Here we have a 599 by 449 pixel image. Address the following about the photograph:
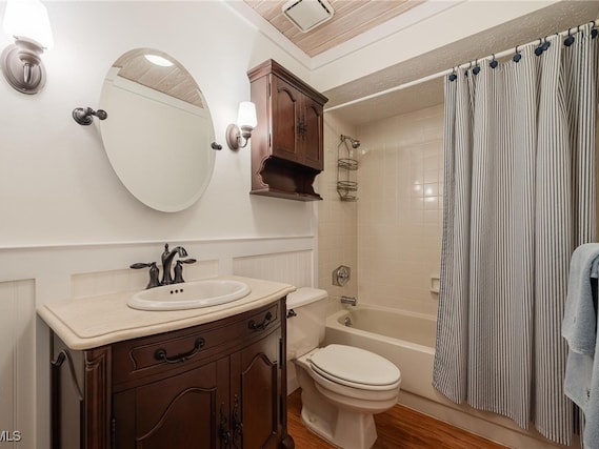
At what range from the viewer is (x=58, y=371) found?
2.76ft

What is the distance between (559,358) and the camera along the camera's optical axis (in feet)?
4.52

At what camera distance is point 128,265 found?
112 cm

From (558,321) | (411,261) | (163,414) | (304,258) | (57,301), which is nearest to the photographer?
(163,414)

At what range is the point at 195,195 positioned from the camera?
4.46ft

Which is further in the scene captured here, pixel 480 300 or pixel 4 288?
pixel 480 300

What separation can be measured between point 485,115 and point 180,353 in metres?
1.95

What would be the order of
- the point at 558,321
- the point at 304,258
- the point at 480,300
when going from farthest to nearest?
the point at 304,258 > the point at 480,300 > the point at 558,321

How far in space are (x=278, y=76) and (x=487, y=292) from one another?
1756mm

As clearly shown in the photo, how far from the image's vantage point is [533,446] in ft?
4.96

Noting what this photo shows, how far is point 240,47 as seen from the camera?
167cm

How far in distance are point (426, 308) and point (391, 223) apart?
2.69 feet

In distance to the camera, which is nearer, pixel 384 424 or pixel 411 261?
pixel 384 424

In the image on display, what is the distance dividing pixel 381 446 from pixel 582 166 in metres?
1.73

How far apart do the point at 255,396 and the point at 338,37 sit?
89.0 inches

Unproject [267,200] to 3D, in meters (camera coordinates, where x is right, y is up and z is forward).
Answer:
(-0.22, 0.16, 1.83)

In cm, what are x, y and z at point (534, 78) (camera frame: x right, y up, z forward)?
(122, 76, 150)

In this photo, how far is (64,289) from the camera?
3.10ft

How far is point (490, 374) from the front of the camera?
1.60 meters

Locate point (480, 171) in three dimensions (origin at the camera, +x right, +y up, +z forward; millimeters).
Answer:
(1037, 303, 1646)

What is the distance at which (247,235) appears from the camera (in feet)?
5.49

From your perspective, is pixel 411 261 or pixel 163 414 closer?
pixel 163 414

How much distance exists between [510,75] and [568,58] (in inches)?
9.1
